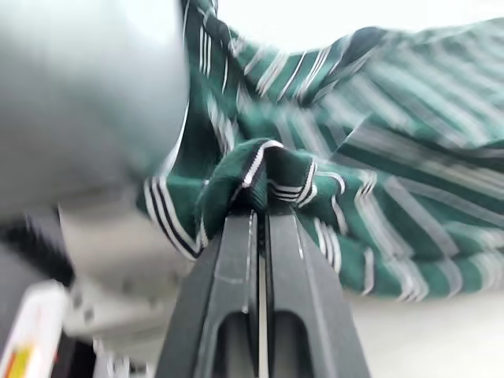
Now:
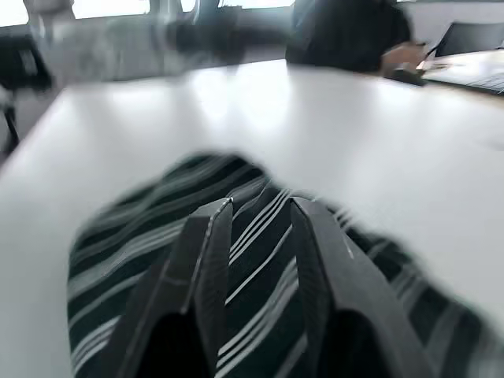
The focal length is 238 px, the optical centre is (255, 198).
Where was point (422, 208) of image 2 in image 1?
out of view
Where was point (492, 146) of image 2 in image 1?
out of view
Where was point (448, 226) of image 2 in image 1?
out of view
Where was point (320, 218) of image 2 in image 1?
on the gripper
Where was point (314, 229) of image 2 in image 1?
on the gripper
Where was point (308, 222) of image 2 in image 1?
on the gripper
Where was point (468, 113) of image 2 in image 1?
out of view
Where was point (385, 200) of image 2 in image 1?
out of view
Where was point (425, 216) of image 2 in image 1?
out of view
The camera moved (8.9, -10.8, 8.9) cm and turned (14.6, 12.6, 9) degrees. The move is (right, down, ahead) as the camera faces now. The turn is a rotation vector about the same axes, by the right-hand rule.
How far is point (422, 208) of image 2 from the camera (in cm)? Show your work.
In image 1: out of view, so can't triangulate
Depth by eye ≈ 22.6 cm
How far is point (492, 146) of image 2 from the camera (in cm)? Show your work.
In image 1: out of view, so can't triangulate
Depth by eye ≈ 30.7 cm
